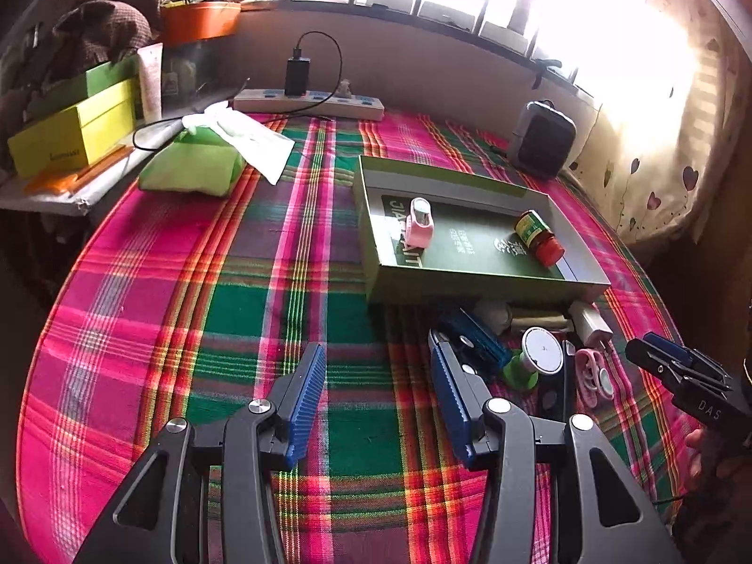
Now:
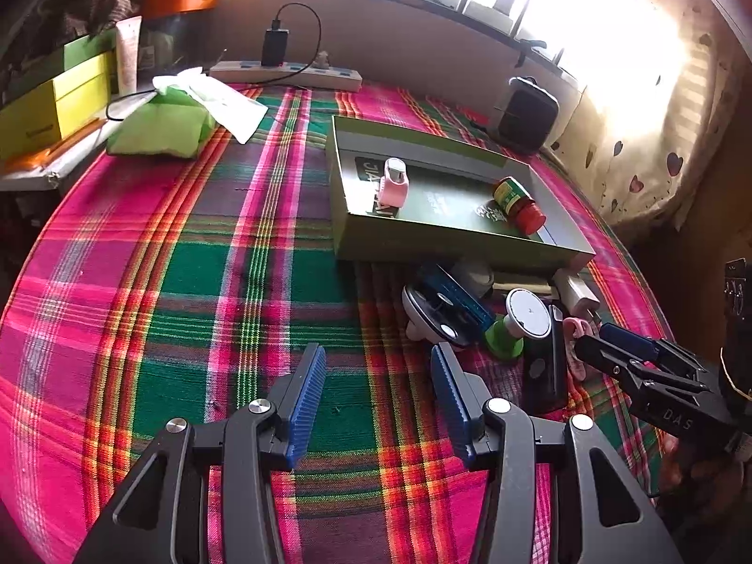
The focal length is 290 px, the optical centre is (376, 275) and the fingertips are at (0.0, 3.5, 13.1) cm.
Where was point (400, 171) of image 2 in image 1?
[426, 212]
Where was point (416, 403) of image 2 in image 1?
[438, 433]
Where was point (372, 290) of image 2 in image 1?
[401, 332]
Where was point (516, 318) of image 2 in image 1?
[530, 356]
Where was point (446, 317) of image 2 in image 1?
[467, 357]
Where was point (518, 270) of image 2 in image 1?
[536, 306]
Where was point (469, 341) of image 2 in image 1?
[487, 378]
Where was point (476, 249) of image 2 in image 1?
[496, 289]
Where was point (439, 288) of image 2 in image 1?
[461, 331]
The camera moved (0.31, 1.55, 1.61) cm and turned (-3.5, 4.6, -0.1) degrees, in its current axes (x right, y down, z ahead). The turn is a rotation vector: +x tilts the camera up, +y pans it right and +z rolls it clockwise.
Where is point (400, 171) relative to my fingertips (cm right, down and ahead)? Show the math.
In image 1: (426, 212)
Lens distortion: too large to triangulate
Depth by eye ≈ 21.7 cm
Right of the camera ≈ 2.0 cm
Down from the camera ≈ -8.2 cm
Offset = (right, down, depth) − fingertips = (2.0, -8.2, 21.7) − (0.0, 3.5, 13.1) = (2.0, -11.7, 8.6) cm
Is that point where the fingertips would close? no
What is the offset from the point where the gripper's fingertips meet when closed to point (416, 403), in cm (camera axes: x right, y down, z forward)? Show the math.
In image 1: (438, 433)
Lens distortion: too large to triangulate
Depth by eye ≈ 13.1 cm
Right of the camera ≈ 1.9 cm
Down from the camera ≈ 6.2 cm
Offset = (right, down, depth) − fingertips = (1.9, 6.2, 13.1) − (0.0, 3.5, 13.1) = (1.9, 2.7, 0.0) cm
Is that point where the fingertips would close? no
